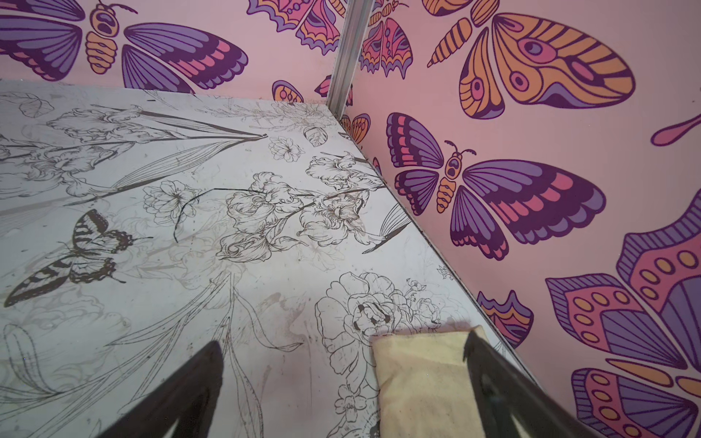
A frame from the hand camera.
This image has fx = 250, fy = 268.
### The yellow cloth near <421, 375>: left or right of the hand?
Right.

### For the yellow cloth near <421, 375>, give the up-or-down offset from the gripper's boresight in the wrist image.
4.9 in down.

